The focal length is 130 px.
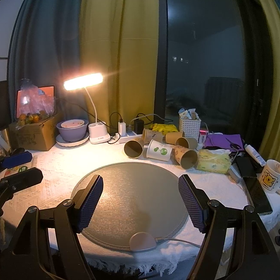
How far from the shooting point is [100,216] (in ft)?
0.829

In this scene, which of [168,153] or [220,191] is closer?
[220,191]

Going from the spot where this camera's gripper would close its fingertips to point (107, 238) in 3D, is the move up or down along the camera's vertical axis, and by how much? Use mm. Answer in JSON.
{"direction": "down", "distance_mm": 156}

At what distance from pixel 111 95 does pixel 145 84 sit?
17.3 centimetres

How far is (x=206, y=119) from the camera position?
854 millimetres

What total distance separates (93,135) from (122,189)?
0.368 meters

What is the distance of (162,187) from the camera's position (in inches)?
13.80

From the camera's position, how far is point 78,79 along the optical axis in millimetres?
408

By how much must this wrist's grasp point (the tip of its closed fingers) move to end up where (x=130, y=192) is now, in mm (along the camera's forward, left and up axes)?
(203, 26, -100)

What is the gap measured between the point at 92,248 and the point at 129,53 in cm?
68.2

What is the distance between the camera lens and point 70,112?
644 mm

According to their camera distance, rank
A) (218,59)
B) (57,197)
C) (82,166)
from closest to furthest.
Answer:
(57,197)
(82,166)
(218,59)

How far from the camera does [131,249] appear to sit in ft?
0.584

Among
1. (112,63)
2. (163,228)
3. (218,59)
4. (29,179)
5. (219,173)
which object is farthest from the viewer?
(218,59)

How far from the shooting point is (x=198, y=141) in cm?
61.3

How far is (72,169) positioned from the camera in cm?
40.5

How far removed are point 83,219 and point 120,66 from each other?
2.003 ft

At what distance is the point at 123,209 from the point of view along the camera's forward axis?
0.278 m

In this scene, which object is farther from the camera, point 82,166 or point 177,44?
point 177,44

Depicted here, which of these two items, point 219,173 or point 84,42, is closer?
point 219,173

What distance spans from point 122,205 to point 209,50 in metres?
0.970

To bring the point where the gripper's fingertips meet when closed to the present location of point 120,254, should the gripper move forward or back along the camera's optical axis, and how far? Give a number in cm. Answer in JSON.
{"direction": "forward", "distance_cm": 4.5}

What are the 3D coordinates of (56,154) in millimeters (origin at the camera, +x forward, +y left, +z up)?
(479, 350, -60)

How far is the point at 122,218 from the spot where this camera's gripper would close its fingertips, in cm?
18.6

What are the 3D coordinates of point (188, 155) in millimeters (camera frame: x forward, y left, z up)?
(442, -171, -55)

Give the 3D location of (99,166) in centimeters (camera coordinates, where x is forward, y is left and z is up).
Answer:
(43.7, 14.1, -9.1)

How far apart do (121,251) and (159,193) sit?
7.28 inches
